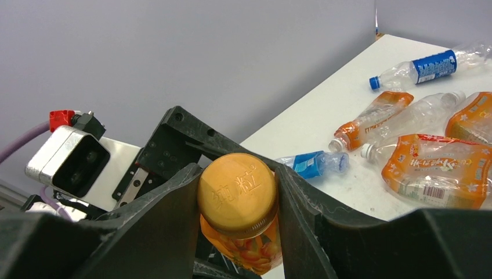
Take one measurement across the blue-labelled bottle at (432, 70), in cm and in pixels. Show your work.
Real size: about 5.1 cm
Edges: (428, 56), (435, 78)
Size in pixels = sqrt((435 - 428)^2 + (78 - 56)^2) = 23 px
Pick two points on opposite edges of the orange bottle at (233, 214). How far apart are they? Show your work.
Real size: about 3.6 cm
Edges: (201, 217), (276, 212)
Size in pixels = sqrt((276 - 201)^2 + (217 - 212)^2) = 75 px
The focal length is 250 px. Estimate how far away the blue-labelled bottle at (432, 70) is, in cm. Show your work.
Distance = focal length * real size / size in pixels = 250 * 5.1 / 23 = 55.4 cm
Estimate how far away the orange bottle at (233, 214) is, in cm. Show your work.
Distance = focal length * real size / size in pixels = 250 * 3.6 / 75 = 12.0 cm
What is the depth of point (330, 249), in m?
0.06
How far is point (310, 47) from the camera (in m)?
0.72
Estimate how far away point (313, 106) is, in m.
0.70
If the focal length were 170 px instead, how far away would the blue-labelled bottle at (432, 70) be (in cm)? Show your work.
Distance = focal length * real size / size in pixels = 170 * 5.1 / 23 = 37.7 cm
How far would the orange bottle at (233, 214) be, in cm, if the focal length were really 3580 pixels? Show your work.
Distance = focal length * real size / size in pixels = 3580 * 3.6 / 75 = 171.8 cm
